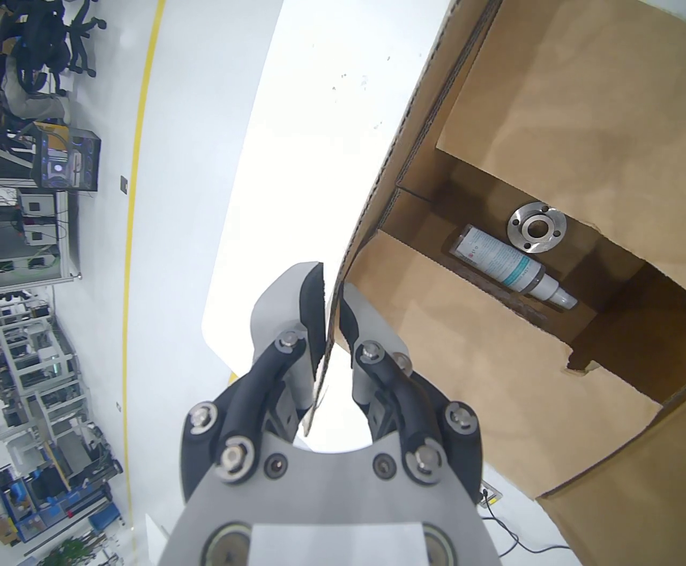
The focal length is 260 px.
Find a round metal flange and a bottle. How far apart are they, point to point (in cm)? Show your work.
Round metal flange: pixel (537, 226), depth ≈ 27.2 cm
Bottle: pixel (494, 258), depth ≈ 27.2 cm
Gap in the image plane ≈ 6.1 cm
Depth gap = 27.2 − 27.2 = 0.0 cm
Distance = √(gap in the image plane² + depth gap²) = √(6.1² + 0.0²) = 6.1 cm
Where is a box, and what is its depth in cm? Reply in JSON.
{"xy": [546, 384], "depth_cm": 17.1}
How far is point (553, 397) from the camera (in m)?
0.170
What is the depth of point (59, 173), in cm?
191.4
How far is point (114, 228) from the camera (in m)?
2.074
